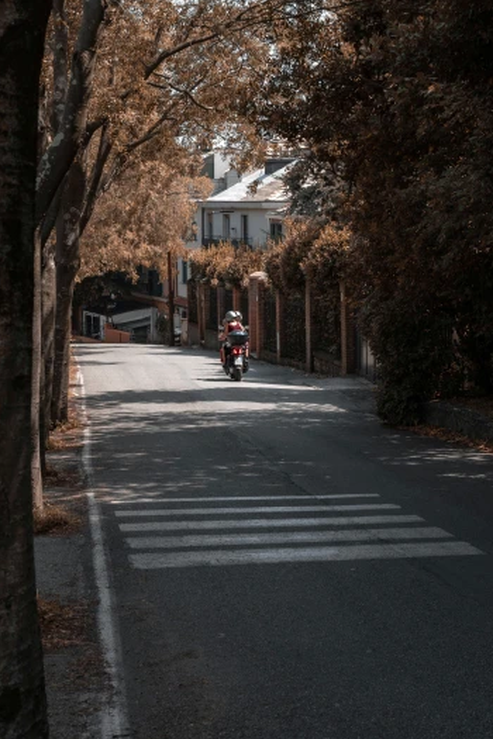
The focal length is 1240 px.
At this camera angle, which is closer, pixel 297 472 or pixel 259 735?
pixel 259 735

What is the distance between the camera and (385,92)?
49.5 ft

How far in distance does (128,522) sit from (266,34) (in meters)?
8.99

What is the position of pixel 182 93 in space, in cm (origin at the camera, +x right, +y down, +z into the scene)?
(-109, -468, 2096)

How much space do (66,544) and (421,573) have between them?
339 centimetres

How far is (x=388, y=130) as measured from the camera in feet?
54.6

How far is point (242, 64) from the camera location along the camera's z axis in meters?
20.8

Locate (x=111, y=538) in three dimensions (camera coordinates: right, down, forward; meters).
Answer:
(-1.24, 1.56, 11.43)

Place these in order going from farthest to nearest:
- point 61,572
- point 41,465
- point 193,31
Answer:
point 193,31 → point 41,465 → point 61,572

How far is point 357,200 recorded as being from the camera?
2028 cm

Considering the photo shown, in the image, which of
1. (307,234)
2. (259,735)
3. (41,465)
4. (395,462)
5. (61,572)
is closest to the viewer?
(259,735)

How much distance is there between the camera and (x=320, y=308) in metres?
39.3

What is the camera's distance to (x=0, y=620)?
4.21 m

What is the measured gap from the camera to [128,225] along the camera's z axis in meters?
46.2

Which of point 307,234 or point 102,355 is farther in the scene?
point 102,355

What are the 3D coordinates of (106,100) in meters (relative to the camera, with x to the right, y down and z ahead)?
(-2.01, -3.85, 17.69)

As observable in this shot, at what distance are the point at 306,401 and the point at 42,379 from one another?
1470cm

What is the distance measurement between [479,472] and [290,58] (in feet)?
21.2

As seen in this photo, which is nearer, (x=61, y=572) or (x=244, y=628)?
(x=244, y=628)

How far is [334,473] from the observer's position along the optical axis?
50.9ft

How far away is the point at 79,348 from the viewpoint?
205 ft

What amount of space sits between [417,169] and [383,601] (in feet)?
34.6

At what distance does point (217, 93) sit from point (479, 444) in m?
7.32
